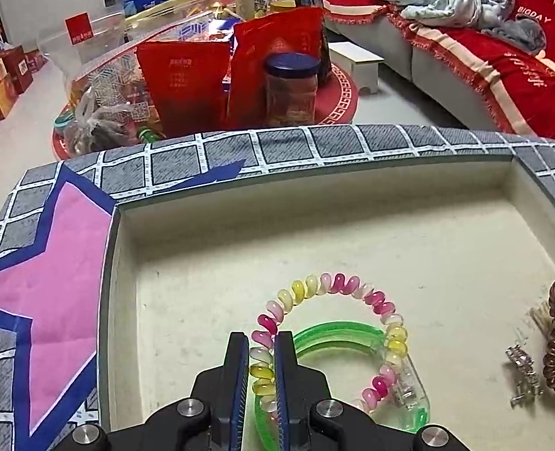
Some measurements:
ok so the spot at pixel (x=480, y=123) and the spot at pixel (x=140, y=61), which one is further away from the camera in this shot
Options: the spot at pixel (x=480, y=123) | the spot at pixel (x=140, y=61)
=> the spot at pixel (x=480, y=123)
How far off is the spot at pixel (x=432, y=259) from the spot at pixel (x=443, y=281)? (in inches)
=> 0.6 inches
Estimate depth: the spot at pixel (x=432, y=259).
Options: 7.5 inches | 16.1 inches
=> 7.5 inches
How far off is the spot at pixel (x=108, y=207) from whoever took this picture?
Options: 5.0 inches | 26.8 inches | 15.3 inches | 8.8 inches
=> 8.8 inches
